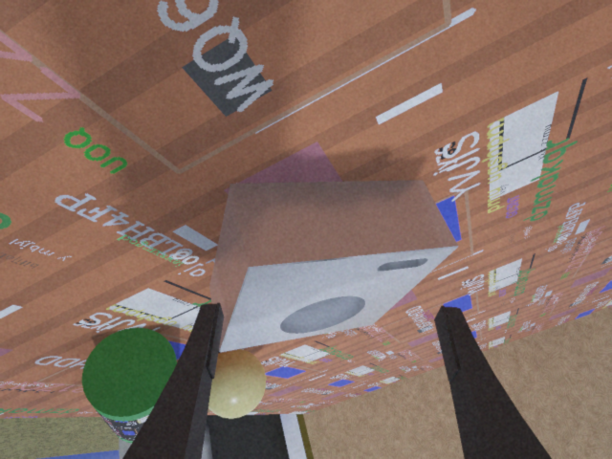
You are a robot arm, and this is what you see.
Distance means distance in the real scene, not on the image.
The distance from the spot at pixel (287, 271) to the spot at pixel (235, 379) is 20 cm.
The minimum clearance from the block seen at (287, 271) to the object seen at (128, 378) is 5 cm.
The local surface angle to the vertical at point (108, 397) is 0 degrees.
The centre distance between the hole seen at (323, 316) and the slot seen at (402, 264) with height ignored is 6 cm.
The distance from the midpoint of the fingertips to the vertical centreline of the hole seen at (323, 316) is 8 cm.
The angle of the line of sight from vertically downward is 60 degrees.
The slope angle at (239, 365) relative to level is 77 degrees.
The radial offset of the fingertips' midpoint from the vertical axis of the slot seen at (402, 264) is 6 cm.
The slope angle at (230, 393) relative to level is 62 degrees.
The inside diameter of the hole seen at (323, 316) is 5 cm.
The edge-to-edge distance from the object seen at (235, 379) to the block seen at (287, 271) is 11 cm.
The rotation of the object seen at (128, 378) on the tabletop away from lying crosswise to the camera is 75 degrees.
